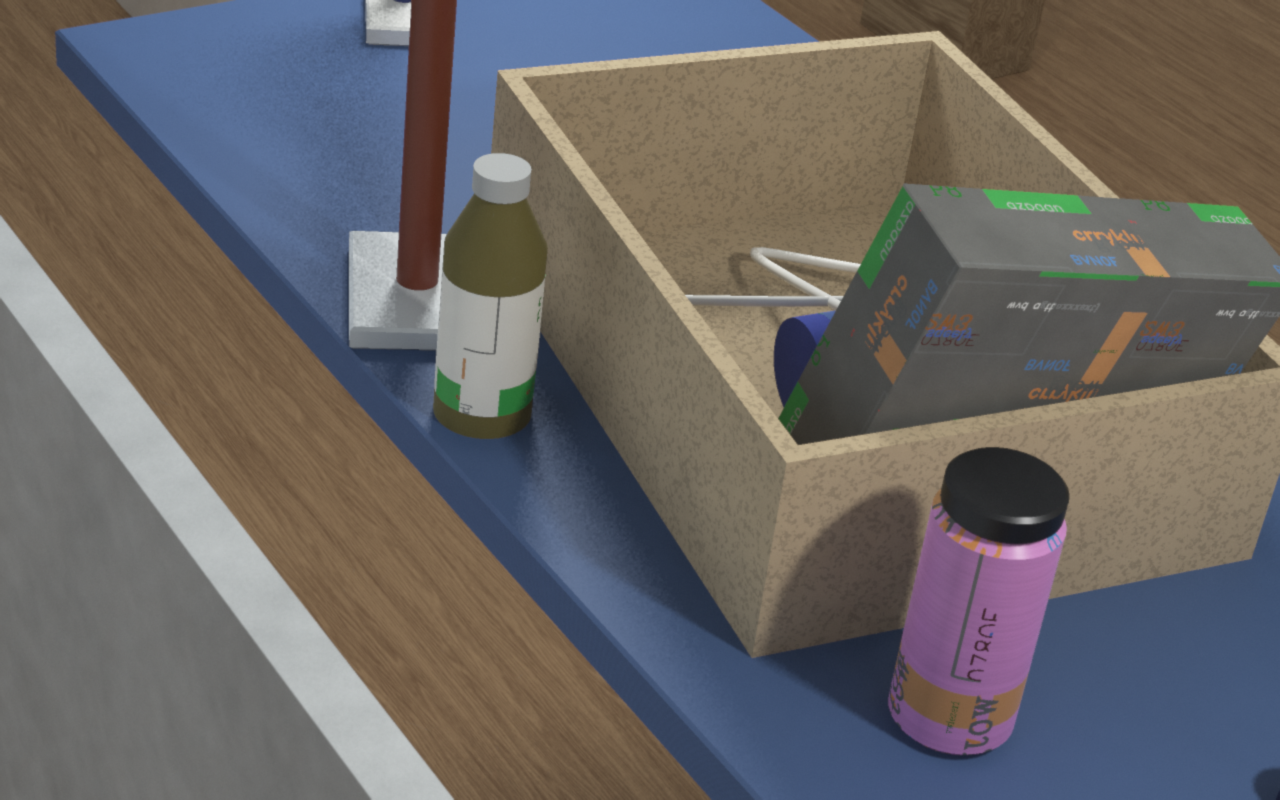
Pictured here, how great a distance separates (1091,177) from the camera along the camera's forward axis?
1321mm

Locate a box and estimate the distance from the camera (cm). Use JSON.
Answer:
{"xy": [1032, 308], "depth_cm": 107.4}

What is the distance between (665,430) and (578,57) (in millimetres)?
531

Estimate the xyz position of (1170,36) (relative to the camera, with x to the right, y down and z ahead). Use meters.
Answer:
(0.936, -0.641, 4.031)

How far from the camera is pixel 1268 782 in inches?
42.97

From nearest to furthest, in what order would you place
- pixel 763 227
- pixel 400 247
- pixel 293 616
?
pixel 293 616
pixel 400 247
pixel 763 227

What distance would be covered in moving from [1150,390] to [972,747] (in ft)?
0.676

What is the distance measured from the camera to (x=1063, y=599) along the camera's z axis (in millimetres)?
1190

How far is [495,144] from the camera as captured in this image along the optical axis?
1.374 metres

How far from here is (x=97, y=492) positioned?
76.9cm

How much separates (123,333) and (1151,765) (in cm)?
206.6

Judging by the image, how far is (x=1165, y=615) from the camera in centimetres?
118.8

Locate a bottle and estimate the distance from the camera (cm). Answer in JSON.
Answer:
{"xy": [490, 305], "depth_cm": 120.2}

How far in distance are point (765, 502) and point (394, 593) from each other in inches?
60.16

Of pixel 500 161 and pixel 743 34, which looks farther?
pixel 743 34

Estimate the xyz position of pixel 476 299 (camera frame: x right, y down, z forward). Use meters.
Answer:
(-0.086, -0.053, 1.201)

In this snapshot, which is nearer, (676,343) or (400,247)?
(676,343)

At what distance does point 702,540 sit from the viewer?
1.163 metres

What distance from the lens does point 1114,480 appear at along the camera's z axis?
1.155 m
